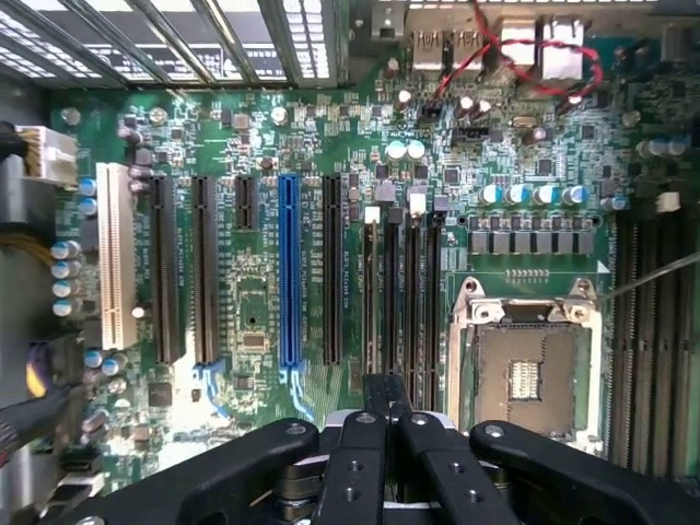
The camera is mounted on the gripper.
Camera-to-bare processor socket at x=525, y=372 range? 8.4 in
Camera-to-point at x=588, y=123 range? 8.2 in
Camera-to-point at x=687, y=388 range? 8.5 in
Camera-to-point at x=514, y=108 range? 8.2 in
